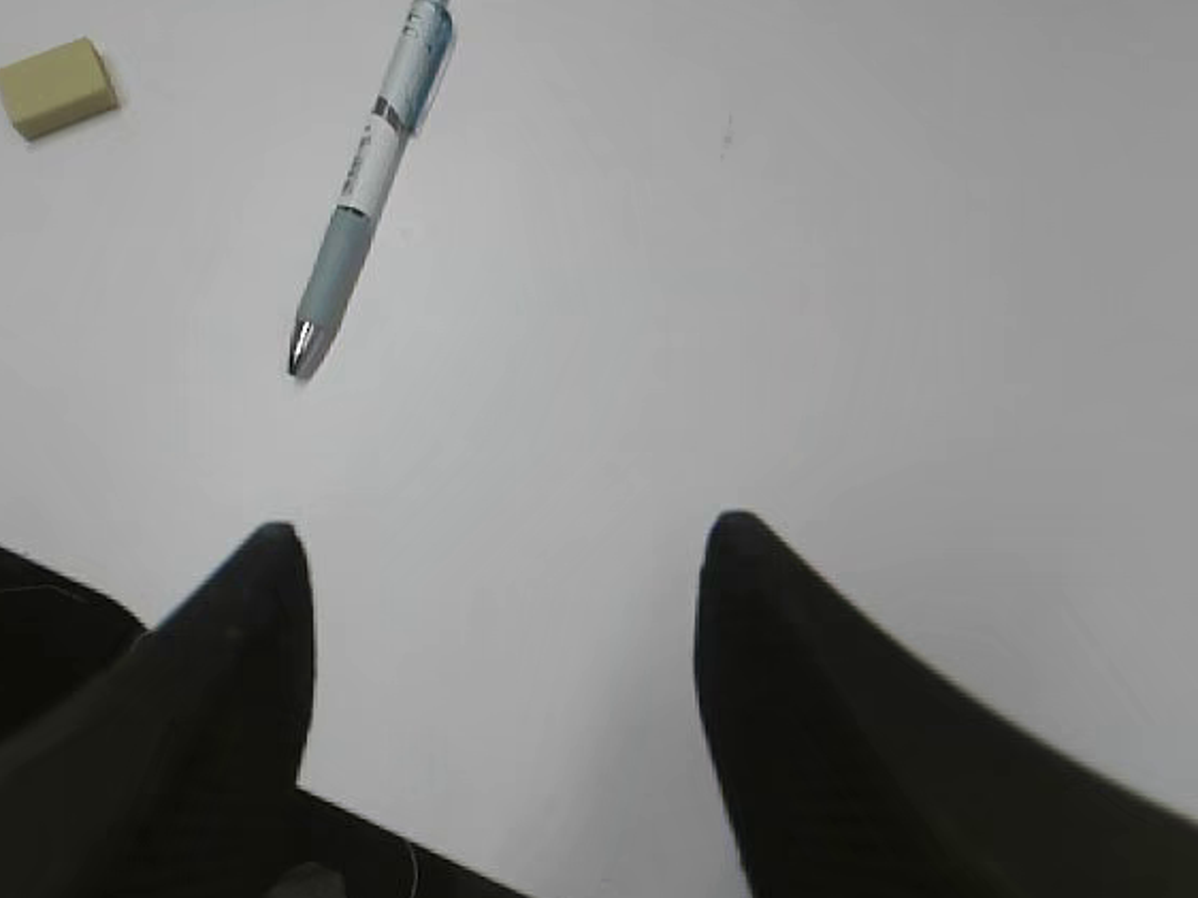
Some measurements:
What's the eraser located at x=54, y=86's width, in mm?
33 mm
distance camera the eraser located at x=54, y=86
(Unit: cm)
33.1 cm
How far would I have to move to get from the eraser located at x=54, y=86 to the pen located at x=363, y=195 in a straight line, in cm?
10.4 cm
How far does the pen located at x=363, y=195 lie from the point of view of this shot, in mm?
324 mm
